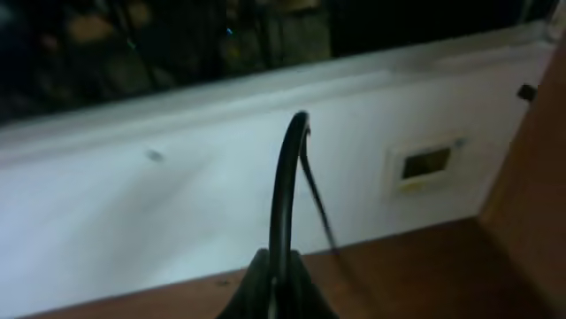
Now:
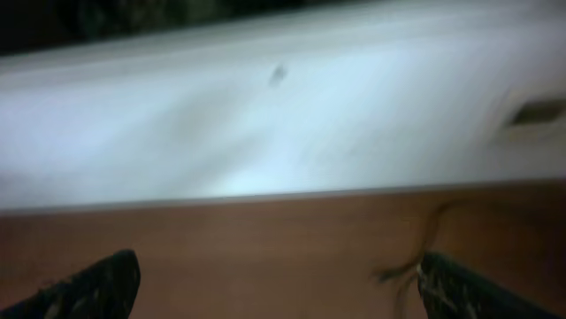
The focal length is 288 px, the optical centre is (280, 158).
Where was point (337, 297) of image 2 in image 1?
out of view
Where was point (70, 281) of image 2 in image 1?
on the gripper
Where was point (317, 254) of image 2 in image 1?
hidden
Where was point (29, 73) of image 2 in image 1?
out of view
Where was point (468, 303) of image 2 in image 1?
on the gripper
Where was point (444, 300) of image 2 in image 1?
on the gripper
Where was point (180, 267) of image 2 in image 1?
out of view
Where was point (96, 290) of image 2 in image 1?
on the gripper
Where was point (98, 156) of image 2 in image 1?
[19, 230]
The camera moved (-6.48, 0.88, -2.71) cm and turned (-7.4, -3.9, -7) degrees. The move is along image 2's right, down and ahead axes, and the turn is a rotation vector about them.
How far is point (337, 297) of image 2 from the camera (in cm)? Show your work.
Same point in image 1: out of view, so can't triangulate
Estimated depth ≈ 55.2 cm
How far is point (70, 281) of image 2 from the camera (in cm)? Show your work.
Same point in image 1: it moves with the camera, so can't triangulate
Estimated depth ≈ 6.9 cm
